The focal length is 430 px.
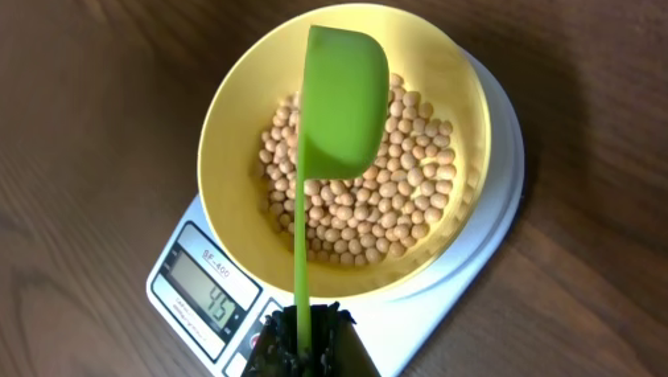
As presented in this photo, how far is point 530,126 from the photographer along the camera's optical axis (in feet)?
0.746

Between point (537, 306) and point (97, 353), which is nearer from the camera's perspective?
point (537, 306)

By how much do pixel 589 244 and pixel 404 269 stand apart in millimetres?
102

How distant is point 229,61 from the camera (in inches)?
11.85

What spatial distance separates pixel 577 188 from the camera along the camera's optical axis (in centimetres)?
21.5

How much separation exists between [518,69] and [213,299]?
210 mm

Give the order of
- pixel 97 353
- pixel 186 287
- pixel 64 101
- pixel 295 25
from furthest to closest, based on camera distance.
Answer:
pixel 64 101
pixel 97 353
pixel 186 287
pixel 295 25

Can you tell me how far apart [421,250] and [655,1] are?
0.564ft

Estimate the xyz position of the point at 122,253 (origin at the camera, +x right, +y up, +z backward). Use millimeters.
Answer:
(-154, -47, -297)

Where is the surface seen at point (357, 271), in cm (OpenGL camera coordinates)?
(1.0, -3.7, -19.0)

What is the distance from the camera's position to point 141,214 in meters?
0.298

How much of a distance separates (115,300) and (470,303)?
236 millimetres

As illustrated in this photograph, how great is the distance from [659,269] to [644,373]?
4.5 cm

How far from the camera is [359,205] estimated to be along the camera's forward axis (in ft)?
0.648

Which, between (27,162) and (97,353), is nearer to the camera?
(97,353)

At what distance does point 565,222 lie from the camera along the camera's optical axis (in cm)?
21.3

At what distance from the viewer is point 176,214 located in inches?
11.33

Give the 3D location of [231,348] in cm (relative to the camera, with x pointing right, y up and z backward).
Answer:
(-5.8, -9.0, -23.5)

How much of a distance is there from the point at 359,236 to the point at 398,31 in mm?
89

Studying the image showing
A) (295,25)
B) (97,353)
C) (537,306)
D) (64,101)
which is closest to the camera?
(295,25)

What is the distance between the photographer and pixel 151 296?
0.263 m

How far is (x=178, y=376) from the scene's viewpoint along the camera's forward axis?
262 mm

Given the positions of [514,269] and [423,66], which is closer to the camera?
[423,66]
